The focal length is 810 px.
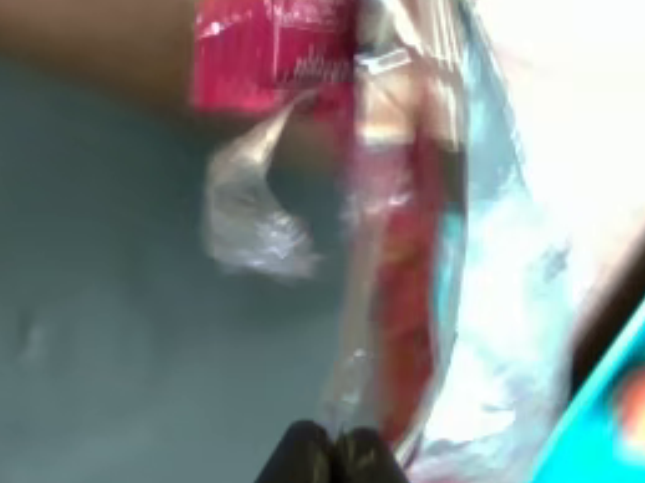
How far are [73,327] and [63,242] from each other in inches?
1.15

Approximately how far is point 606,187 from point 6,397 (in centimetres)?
21.5

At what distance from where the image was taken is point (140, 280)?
275mm

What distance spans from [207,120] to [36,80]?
0.058m

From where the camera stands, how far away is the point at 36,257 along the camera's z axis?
0.901 ft

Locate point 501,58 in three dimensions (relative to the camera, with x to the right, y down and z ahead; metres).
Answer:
(0.058, -0.059, 0.255)

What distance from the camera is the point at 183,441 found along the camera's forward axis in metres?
0.286

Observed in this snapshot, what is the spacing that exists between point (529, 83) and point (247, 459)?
0.521 ft

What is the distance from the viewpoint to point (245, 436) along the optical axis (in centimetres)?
28.5

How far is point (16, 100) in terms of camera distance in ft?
0.870

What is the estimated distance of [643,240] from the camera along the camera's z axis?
0.267 m

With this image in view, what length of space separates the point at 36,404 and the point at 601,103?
21.6cm

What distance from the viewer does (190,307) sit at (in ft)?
0.907

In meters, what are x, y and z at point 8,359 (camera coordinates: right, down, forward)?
(-0.107, 0.040, 0.282)

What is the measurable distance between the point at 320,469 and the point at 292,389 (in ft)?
0.662

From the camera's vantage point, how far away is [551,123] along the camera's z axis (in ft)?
0.855

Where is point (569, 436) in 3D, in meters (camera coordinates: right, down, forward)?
(0.083, 0.066, 0.278)

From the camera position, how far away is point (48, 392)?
28.4 cm
